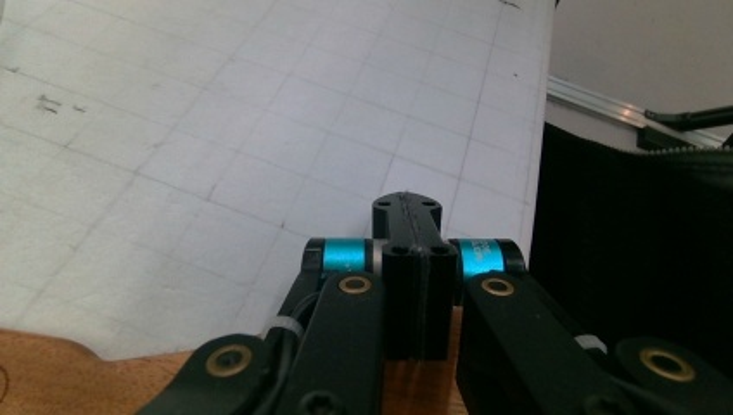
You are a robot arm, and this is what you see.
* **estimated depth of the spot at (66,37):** 0.138 metres
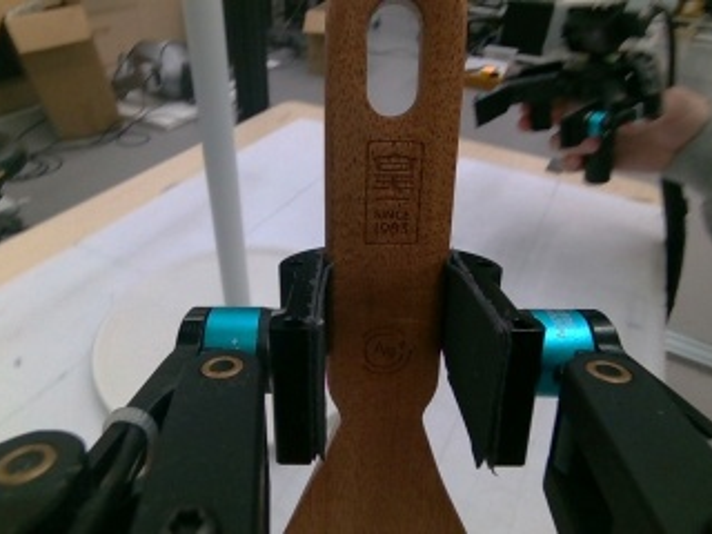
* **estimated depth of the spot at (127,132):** 2.202 metres
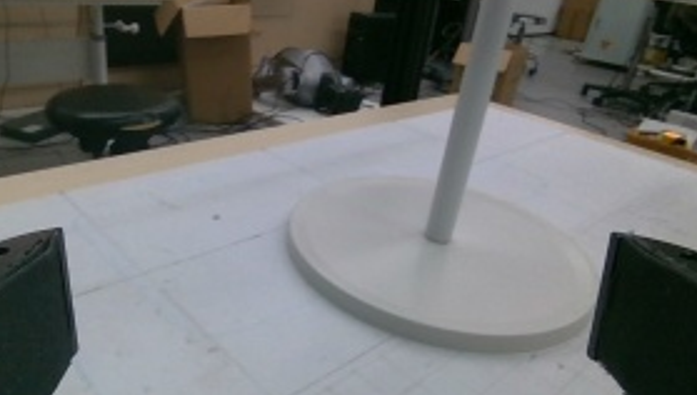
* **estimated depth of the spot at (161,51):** 2.749 metres
